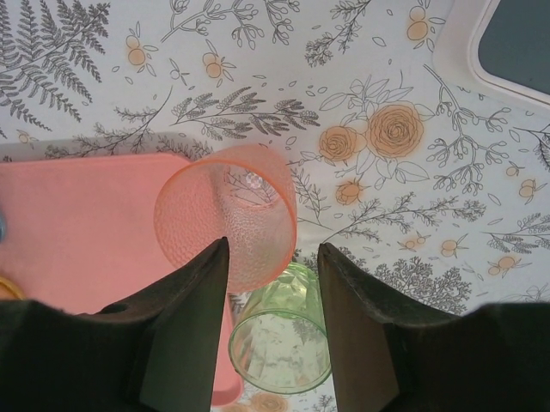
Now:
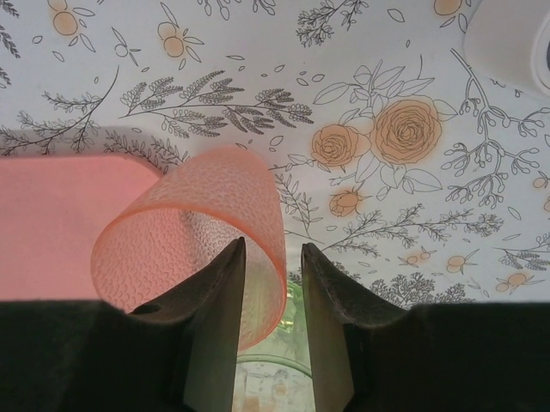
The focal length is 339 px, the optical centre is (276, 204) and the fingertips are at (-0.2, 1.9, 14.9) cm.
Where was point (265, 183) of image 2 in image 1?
[282, 176]
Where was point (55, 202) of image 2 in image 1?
[113, 196]
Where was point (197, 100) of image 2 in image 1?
[229, 110]
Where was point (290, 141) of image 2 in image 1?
[301, 140]
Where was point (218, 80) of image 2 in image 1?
[246, 94]
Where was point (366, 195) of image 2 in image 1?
[366, 185]
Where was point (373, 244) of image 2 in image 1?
[374, 230]
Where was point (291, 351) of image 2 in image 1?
[304, 308]
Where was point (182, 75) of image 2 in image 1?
[219, 91]
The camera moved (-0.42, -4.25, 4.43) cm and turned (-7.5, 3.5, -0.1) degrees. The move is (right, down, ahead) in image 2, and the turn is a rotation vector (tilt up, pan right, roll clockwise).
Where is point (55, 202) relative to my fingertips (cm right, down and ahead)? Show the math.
Same point in image 1: (113, 196)
Lens distortion: small
With the camera's turn undone = (113, 196) rotated by (7.5, -3.5, 0.1) degrees = (85, 150)
Parallax in y = 150 - 202 = -52 px
Pixels from centre = 150 - 204 = -54 px
Depth = (focal length · move down - pixels from centre · move ahead) / parallax = (339 · (-4.25) - (-54) · 4.43) / (-52) = (-1440.75 - (-239.22)) / (-52) = -1201.53 / (-52) = 23.1 cm
Right of the camera ≈ -15.3 cm
Down from the camera ≈ -0.1 cm
Offset = (right, down, depth) - fingertips = (-15.3, -0.1, 23.1) - (-0.2, 1.9, 14.9) = (-15.1, -2.0, 8.2) cm
Between the fingers? no
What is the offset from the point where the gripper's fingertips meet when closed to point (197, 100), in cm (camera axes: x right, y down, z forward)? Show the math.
Same point in image 1: (229, 110)
Lens distortion: small
With the camera's turn undone = (229, 110) rotated by (7.5, -3.5, 0.1) degrees = (205, 59)
Parallax in y = 59 - 100 = -41 px
Pixels from centre = 59 - 204 = -145 px
Depth = (focal length · move down - pixels from centre · move ahead) / parallax = (339 · (-4.25) - (-145) · 4.43) / (-41) = (-1440.75 - (-642.35)) / (-41) = -798.4 / (-41) = 19.5 cm
Right of the camera = (x - centre x) · depth / focal length = (197 - 276) · 19.5 / 339 = -4.5 cm
Down from the camera = (y - centre y) · depth / focal length = (100 - 204) · 19.5 / 339 = -6.0 cm
Offset = (right, down, depth) - fingertips = (-4.5, -6.0, 19.5) - (-0.2, 1.9, 14.9) = (-4.3, -7.9, 4.6) cm
Between the fingers? no
